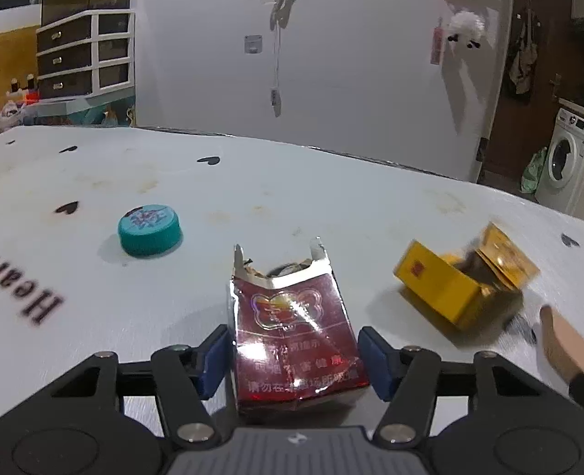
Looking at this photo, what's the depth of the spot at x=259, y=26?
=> Approx. 84.9 centimetres.
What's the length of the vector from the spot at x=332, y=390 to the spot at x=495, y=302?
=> Approx. 12.1 centimetres.
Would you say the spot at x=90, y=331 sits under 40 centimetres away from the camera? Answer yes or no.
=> Yes.
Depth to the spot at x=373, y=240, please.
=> Approx. 26.4 centimetres.
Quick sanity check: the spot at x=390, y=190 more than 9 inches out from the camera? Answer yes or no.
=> Yes.
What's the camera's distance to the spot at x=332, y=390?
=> Approx. 11.6 centimetres.
